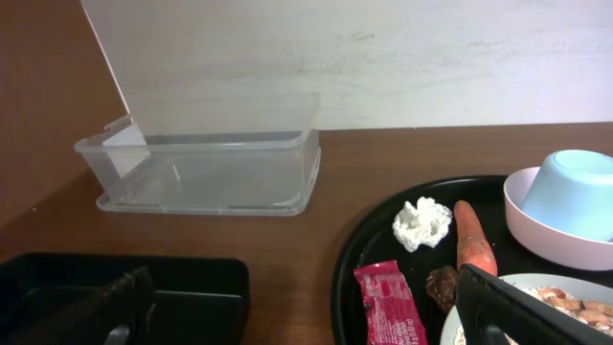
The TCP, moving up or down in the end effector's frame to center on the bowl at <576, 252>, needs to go 11 centimetres down.
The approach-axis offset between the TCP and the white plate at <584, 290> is 11 centimetres.
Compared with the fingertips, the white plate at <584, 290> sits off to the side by 22 centimetres right.
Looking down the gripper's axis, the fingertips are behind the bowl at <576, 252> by 14 centimetres.
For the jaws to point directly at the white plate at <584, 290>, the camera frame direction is down.
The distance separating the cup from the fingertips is 29 centimetres.
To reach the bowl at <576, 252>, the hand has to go right.
